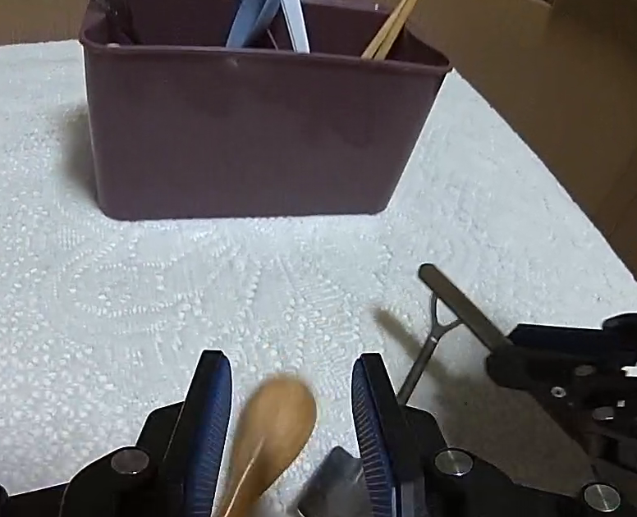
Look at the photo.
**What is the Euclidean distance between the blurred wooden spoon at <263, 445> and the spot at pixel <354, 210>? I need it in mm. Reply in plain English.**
The distance is about 161 mm.

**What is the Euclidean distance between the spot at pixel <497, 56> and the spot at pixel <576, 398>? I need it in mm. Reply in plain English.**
The distance is about 533 mm.

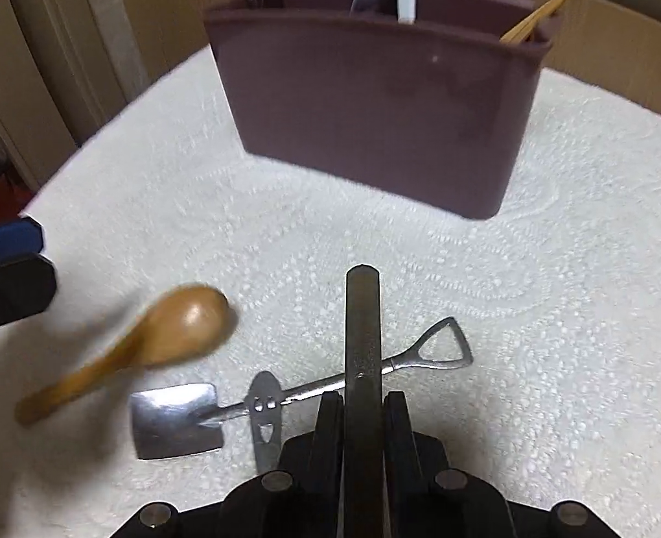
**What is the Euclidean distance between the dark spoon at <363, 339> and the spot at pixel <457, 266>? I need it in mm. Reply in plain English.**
The distance is about 83 mm.

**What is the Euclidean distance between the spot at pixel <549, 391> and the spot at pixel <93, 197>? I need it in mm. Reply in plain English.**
The distance is about 323 mm.

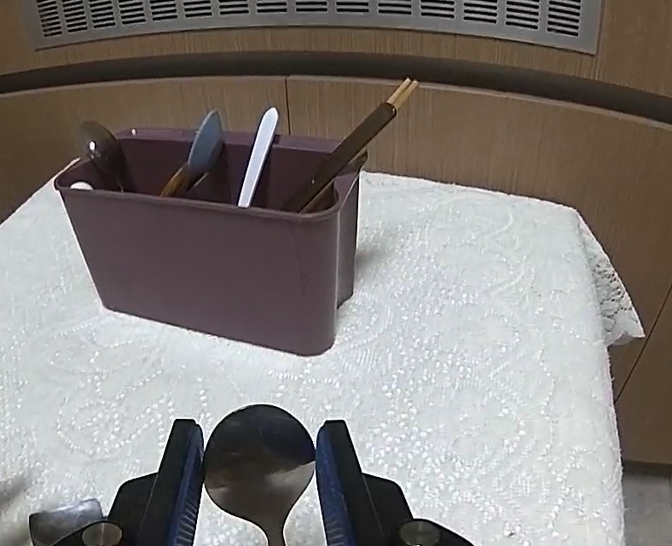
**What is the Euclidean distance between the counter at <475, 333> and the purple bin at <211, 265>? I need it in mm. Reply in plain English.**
The distance is about 177 mm.

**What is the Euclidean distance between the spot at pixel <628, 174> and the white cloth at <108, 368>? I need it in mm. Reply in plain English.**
The distance is about 488 mm.

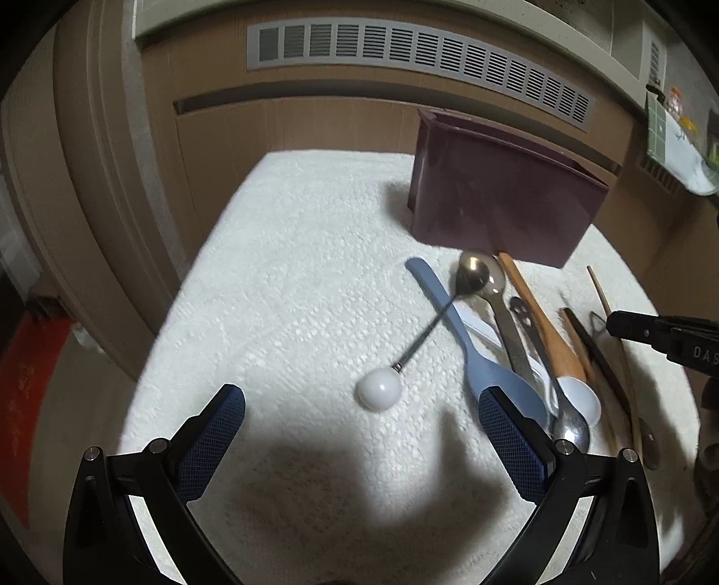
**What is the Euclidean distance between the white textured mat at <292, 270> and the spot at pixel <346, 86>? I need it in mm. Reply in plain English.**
The distance is about 320 mm.

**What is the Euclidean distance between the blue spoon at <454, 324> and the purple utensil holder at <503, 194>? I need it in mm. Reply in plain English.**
The distance is about 114 mm.

